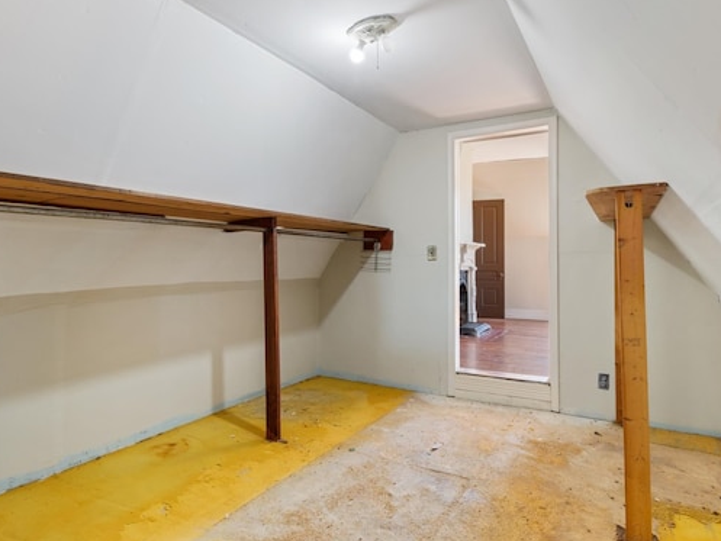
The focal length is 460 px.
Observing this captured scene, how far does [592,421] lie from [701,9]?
123 inches

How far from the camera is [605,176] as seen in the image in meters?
3.27

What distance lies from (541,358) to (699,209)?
336cm

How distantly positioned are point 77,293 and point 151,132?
1055 mm

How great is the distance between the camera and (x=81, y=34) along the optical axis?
1748 mm

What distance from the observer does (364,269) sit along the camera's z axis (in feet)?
13.9

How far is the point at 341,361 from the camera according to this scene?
4.43 m

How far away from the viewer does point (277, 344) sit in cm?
295

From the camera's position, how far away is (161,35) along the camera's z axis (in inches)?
77.8

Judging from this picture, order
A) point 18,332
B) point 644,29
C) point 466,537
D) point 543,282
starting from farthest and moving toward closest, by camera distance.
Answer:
point 543,282
point 18,332
point 466,537
point 644,29

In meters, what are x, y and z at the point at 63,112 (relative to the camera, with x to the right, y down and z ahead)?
(-1.23, -0.66, 1.88)

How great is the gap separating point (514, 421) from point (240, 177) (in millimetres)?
2509

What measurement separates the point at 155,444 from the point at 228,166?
1.81 meters

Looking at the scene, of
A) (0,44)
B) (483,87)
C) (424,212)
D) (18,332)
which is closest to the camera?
(0,44)

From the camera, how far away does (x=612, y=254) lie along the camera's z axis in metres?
3.23

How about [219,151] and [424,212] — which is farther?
[424,212]

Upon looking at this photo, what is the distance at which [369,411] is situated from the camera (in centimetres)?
348

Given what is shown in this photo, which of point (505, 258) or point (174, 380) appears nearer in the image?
point (174, 380)

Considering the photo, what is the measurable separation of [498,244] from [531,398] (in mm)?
4725

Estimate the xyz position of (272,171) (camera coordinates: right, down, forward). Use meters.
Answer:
(-0.60, -0.66, 3.06)

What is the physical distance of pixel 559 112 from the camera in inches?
131

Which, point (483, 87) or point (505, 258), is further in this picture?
point (505, 258)

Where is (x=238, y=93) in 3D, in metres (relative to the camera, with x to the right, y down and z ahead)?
(-0.66, -0.96, 2.47)
